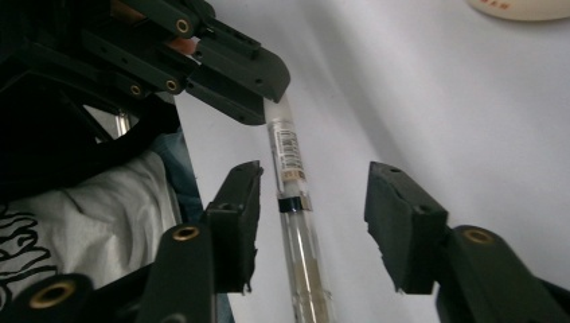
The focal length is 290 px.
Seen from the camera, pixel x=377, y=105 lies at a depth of 7.2in.
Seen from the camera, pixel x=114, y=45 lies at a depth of 5.1in.
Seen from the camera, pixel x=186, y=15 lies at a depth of 4.4in.
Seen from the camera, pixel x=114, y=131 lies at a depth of 55.4in.
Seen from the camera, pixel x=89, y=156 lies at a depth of 16.1in.
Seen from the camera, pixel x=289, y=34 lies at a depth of 9.0in.
